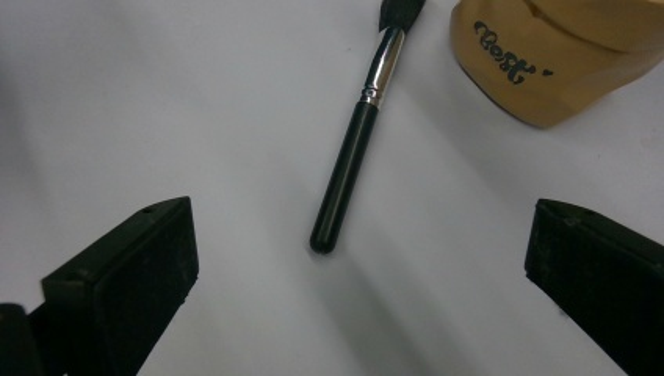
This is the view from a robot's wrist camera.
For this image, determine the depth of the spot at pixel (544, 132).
In camera coordinates, the spot at pixel (544, 132) has a depth of 16 cm.
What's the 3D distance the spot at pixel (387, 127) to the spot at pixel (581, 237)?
From the spot at pixel (387, 127) to the spot at pixel (581, 237) it is 11 cm.
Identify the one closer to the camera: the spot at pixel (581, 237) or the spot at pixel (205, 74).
Looking at the spot at pixel (581, 237) and the spot at pixel (205, 74), what sits nearer the lens is the spot at pixel (581, 237).
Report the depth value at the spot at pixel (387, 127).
The depth of the spot at pixel (387, 127) is 17 cm.
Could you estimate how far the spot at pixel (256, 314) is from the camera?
The spot at pixel (256, 314) has a depth from the camera of 15 cm.
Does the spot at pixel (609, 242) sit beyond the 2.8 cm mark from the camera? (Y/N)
Y
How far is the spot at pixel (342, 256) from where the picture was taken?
From where the picture was taken, the spot at pixel (342, 256) is about 16 cm away.
